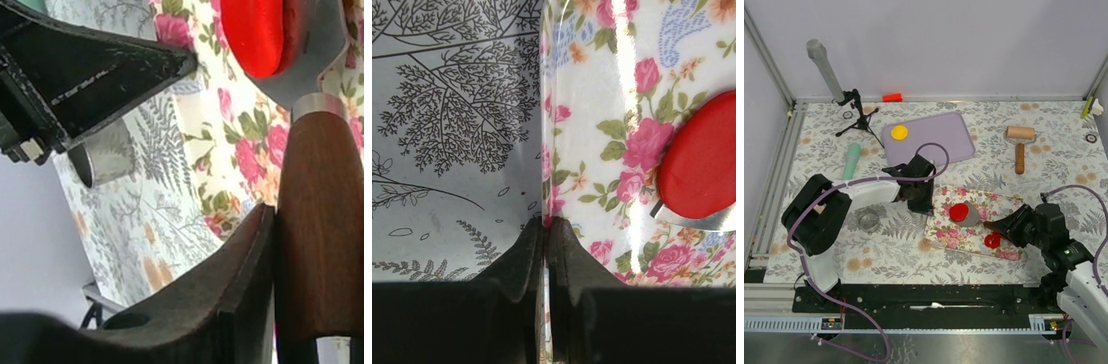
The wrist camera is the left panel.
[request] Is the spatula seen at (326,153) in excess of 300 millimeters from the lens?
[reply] no
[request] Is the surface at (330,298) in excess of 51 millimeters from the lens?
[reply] yes
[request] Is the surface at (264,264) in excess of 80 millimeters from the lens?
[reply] yes
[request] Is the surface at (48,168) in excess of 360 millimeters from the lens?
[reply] yes
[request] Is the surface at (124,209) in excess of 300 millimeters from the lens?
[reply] yes
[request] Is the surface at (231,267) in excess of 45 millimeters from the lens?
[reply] yes
